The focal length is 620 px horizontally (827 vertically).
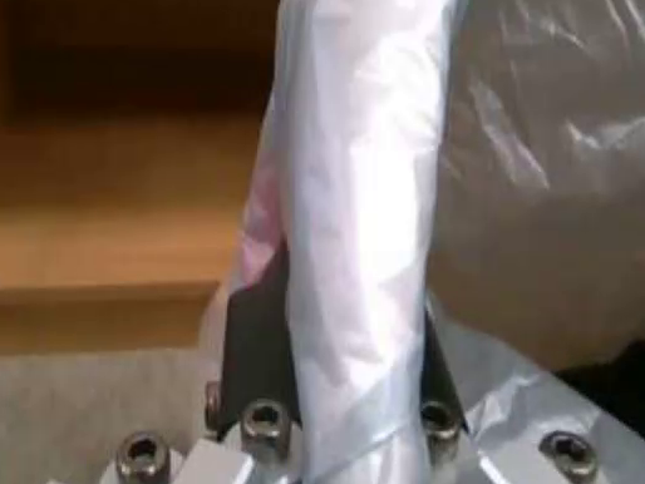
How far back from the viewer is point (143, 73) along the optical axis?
64.1cm

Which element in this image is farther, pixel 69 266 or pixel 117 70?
pixel 117 70

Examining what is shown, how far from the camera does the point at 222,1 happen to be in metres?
0.673

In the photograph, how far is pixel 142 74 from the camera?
0.641m

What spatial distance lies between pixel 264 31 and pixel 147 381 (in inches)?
13.68

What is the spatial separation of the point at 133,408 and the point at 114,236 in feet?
0.344

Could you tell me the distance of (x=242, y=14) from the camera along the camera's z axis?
0.686m

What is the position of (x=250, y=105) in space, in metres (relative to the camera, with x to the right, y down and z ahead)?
(-0.076, -0.105, 0.634)

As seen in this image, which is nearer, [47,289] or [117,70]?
[47,289]

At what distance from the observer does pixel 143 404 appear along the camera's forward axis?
18.66 inches

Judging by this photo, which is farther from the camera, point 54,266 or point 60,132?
point 60,132

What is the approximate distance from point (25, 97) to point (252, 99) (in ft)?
0.748

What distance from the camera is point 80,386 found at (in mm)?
472

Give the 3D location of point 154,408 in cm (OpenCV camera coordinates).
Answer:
(-13.3, 9.9, 47.4)

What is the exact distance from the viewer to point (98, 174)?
529 millimetres

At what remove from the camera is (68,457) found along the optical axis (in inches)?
17.19

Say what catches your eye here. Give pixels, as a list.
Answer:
- film [620,187]

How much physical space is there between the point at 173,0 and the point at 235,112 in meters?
0.128
